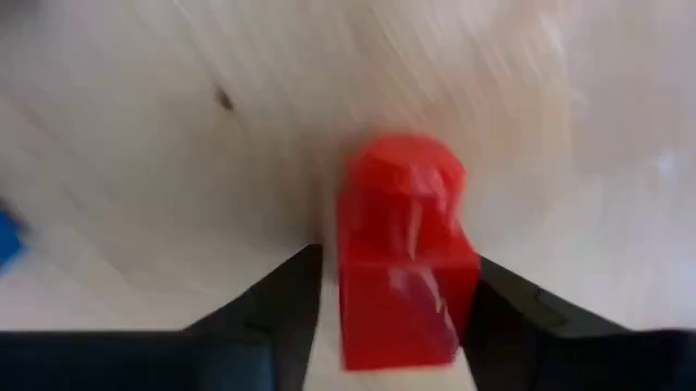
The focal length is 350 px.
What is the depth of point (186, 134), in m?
0.089
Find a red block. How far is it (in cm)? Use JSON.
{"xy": [409, 267], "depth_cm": 7.4}
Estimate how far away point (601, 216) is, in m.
0.109
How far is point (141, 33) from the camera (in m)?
0.076
